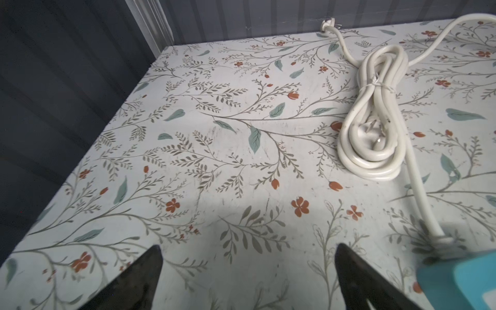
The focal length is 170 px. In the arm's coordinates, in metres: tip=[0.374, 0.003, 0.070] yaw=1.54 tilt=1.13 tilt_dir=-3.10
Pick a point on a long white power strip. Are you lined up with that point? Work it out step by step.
Long white power strip: at (374, 143)
Spot straight below the gripper: (257, 270)
Offset right in the picture ≈ 0.111 m
Offset up in the picture ≈ 0.082 m
Picture right, in the arm's axes = (cos(yaw), sin(yaw)) = (cos(1.54), sin(1.54)) = (0.031, 1.000)
Picture up, in the arm's axes = (-sin(yaw), cos(yaw)) = (-1.000, 0.031)
Move = offset right × picture right + offset up × picture up = 0.111 × (0.031, 1.000) + 0.082 × (-1.000, 0.031) = (-0.079, 0.114) m
Goal = tip + move = (0.374, 0.003) + (-0.079, 0.114) = (0.295, 0.117) m
Distance to move = √((-0.079)² + 0.114²) = 0.139 m
Lined up (within 0.02 m)? 0.139 ≥ 0.02, so no
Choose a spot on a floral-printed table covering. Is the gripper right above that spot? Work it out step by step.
Floral-printed table covering: at (210, 173)
Spot straight below the gripper: (257, 270)
Offset right in the picture ≈ -0.049 m
Offset up in the picture ≈ 0.088 m
Picture right, in the arm's axes = (cos(yaw), sin(yaw)) = (cos(1.54), sin(1.54)) = (0.031, 1.000)
Picture up, in the arm's axes = (-sin(yaw), cos(yaw)) = (-1.000, 0.031)
Move = offset right × picture right + offset up × picture up = -0.049 × (0.031, 1.000) + 0.088 × (-1.000, 0.031) = (-0.090, -0.046) m
Goal = tip + move = (0.374, 0.003) + (-0.090, -0.046) = (0.284, -0.043) m
Distance to move = √((-0.090)² + (-0.046)²) = 0.101 m
Lined up (within 0.02 m)? 0.101 ≥ 0.02, so no
